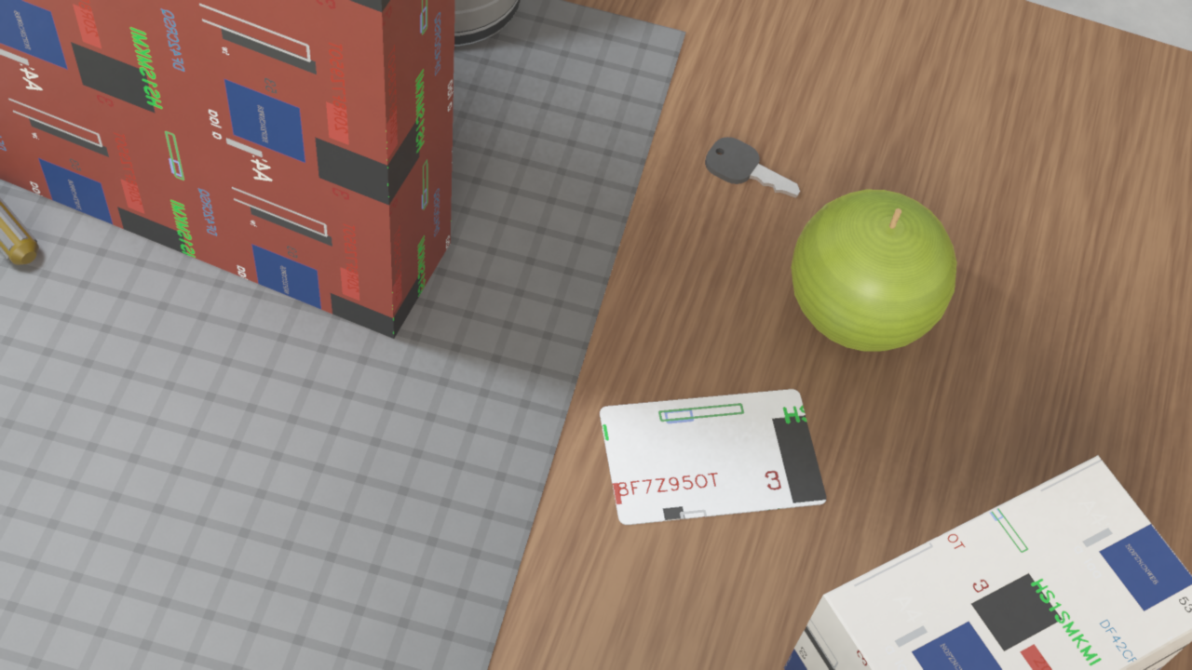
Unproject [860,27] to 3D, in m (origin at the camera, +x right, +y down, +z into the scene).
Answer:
(0.132, -0.154, 0.771)

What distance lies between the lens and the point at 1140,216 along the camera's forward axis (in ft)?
2.369

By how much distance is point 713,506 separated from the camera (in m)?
0.619

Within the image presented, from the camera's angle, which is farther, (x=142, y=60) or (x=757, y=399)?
(x=757, y=399)

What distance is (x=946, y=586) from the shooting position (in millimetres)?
531

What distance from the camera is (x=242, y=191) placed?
60.1 centimetres

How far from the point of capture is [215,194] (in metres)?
0.611

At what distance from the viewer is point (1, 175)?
669 millimetres

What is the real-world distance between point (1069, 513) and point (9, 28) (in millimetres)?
428

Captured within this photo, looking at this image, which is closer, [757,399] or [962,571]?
[962,571]

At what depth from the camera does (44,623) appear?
1.864 feet

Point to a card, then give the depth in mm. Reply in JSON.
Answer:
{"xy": [711, 456], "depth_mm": 632}

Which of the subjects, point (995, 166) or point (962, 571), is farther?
point (995, 166)

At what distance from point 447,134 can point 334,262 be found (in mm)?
69

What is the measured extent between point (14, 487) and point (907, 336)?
0.360 meters

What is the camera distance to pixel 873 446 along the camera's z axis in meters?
0.642

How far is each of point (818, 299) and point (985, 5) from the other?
0.244 meters

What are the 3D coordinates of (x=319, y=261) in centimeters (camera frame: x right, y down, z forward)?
(-11.1, -2.9, 62.0)
